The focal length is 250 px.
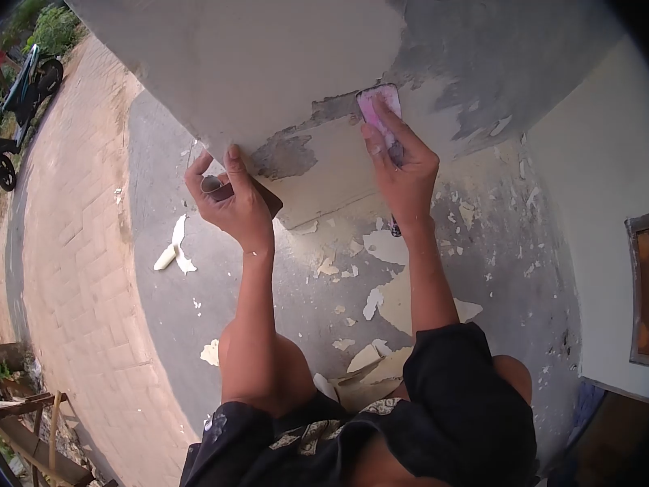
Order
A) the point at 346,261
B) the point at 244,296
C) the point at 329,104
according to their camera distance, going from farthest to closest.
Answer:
the point at 346,261
the point at 244,296
the point at 329,104

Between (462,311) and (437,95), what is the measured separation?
542mm

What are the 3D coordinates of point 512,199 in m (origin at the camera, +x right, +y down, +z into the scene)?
(0.578, -0.132, 0.593)

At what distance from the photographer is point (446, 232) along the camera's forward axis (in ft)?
2.005

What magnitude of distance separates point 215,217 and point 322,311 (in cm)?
45.5

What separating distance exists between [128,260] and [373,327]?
93.7 cm

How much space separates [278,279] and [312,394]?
0.332 m

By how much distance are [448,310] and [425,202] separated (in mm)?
168

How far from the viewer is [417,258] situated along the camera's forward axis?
0.954 feet

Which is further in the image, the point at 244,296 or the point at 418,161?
the point at 244,296

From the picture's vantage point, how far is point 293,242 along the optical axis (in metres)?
0.649

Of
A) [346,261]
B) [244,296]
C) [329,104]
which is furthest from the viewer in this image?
[346,261]

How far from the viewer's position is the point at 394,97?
0.219 meters

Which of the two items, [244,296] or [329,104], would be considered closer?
[329,104]

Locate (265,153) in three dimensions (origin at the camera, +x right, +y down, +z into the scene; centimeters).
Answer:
(-6.4, -9.8, 25.5)

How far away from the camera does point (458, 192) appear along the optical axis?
2.020 ft

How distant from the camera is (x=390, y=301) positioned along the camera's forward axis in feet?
2.005

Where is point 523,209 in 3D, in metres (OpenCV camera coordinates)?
(0.623, -0.107, 0.587)

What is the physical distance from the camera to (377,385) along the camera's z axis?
0.556m

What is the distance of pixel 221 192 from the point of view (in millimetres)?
234

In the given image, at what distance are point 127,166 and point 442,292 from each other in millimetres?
1255

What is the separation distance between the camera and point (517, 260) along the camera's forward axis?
0.574 metres
